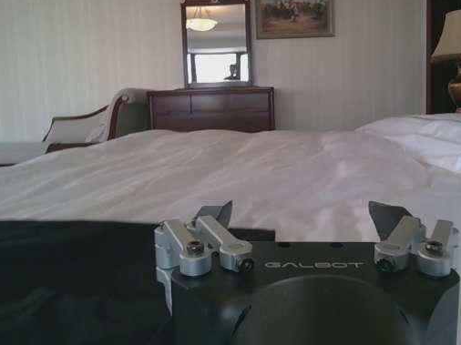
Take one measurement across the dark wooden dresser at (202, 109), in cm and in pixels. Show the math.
Actual size ~ 113.8 cm
Edges: (149, 109), (273, 109)
Size in the image = 273 - 149 = 124 px
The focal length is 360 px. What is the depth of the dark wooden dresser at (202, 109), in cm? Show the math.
Depth = focal length * actual size / size in the image = 360 * 113.8 / 124 = 330.4 cm
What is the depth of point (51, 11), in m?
3.67
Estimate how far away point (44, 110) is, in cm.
376.5
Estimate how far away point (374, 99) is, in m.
3.74
